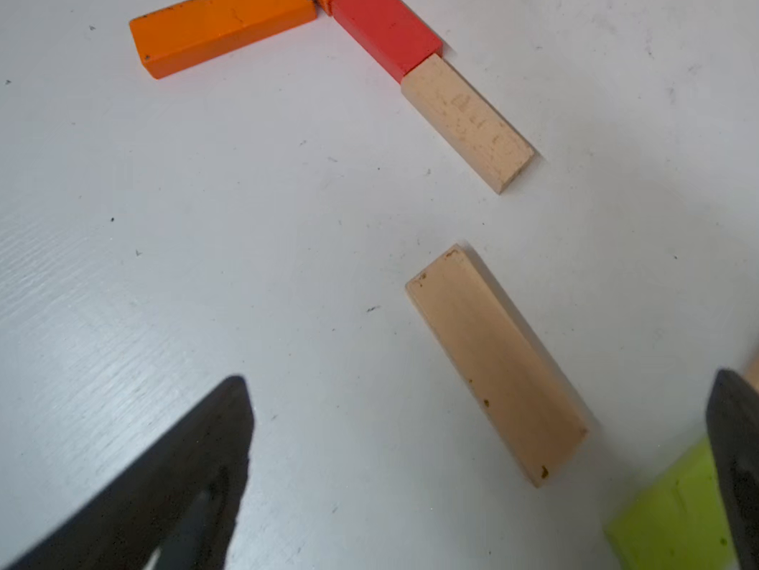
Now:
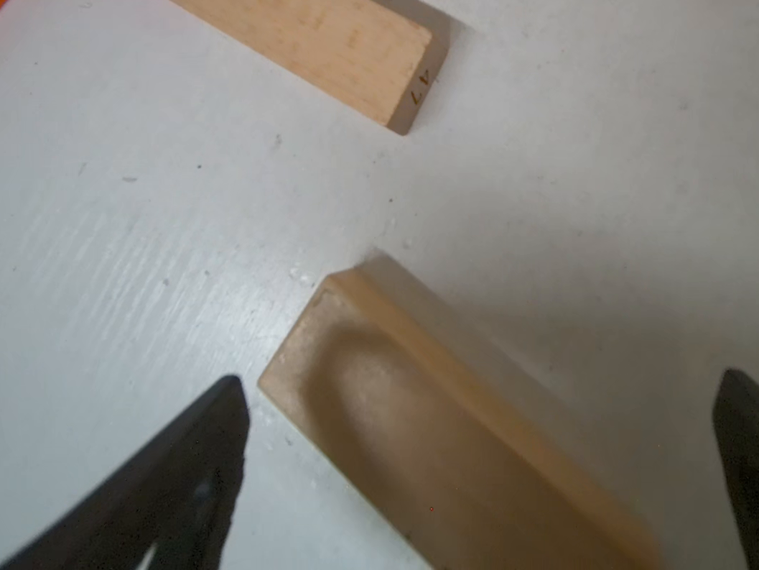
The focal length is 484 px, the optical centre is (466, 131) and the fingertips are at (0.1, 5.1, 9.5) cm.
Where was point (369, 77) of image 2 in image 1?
[499, 159]
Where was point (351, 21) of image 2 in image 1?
[496, 131]
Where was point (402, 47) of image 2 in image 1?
[518, 152]
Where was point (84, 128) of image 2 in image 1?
[312, 121]
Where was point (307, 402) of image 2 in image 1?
[430, 305]
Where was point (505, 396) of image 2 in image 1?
[520, 337]
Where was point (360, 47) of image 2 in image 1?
[497, 144]
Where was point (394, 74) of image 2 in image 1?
[511, 163]
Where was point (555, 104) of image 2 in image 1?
[574, 208]
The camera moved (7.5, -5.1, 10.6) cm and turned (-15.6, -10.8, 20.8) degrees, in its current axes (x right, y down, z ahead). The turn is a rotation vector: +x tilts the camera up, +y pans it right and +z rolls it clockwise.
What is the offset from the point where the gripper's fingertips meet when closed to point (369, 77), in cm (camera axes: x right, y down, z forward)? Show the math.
In image 1: (499, 159)
Lens distortion: small
Corrected for the turn = (499, 159) rotated by (15.6, 10.8, -20.8) degrees = (577, -5)
Parallax in x = 577 - 369 = 208 px
Pixels from centre = 577 - 466 = 111 px
Depth = (focal length * move right - pixels from centre * move ahead) / parallax = (484 * 7.5 - 111 * 10.6) / 208 = (3630 - 1176.6) / 208 = 2453.4 / 208 = 11.8 cm
Right of the camera = (x - centre x) * depth / focal length = (369 - 466) * 11.8 / 484 = -2.4 cm
Down from the camera = (y - centre y) * depth / focal length = (77 - 131) * 11.8 / 484 = -1.3 cm
Offset = (right, down, depth) - fingertips = (-2.4, -1.3, 11.8) - (0.1, 5.1, 9.5) = (-2.5, -6.4, 2.3) cm
Would the fingertips close on that exact spot? no
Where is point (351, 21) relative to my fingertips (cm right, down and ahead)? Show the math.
In image 1: (496, 131)
Lens distortion: small
Corrected for the turn = (496, 131) rotated by (15.6, 10.8, -20.8) degrees = (564, -33)
Parallax in x = 564 - 351 = 213 px
Pixels from centre = 564 - 466 = 98 px
Depth = (focal length * move right - pixels from centre * move ahead) / parallax = (484 * 7.5 - 98 * 10.6) / 213 = (3630 - 1038.8) / 213 = 2591.2 / 213 = 12.2 cm
Right of the camera ≈ -2.9 cm
Down from the camera ≈ -2.6 cm
Offset = (right, down, depth) - fingertips = (-2.9, -2.6, 12.2) - (0.1, 5.1, 9.5) = (-3.0, -7.7, 2.7) cm
Would the fingertips close on that exact spot? no
